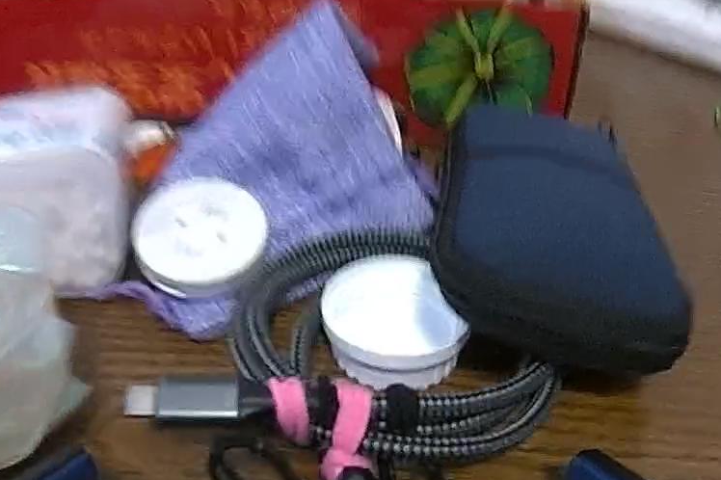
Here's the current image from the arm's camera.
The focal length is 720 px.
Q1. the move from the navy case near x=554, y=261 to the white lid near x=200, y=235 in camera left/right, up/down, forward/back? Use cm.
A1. Left 9.4 cm, then up 0.9 cm, then forward 3.8 cm

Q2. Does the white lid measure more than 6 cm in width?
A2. No

